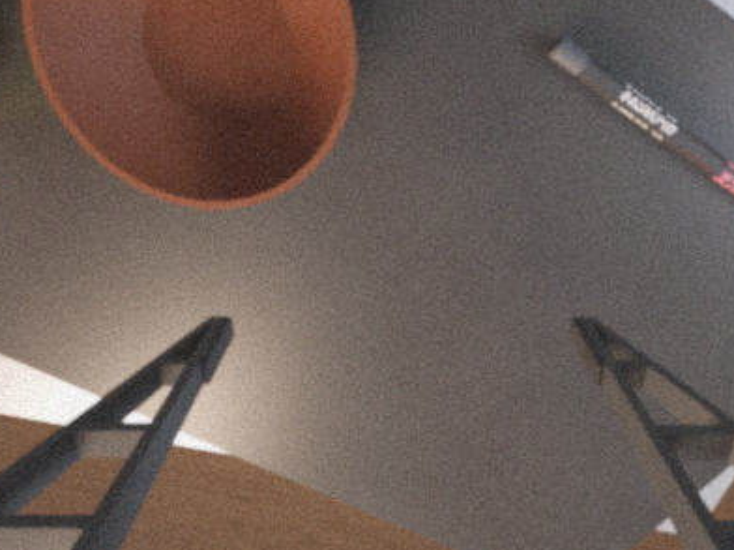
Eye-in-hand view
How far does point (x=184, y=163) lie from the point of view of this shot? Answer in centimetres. 21.5
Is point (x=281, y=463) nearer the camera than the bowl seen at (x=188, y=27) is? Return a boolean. false
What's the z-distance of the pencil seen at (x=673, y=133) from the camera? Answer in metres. 0.204
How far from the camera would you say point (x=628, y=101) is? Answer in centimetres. 20.0
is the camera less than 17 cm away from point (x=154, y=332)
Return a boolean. false
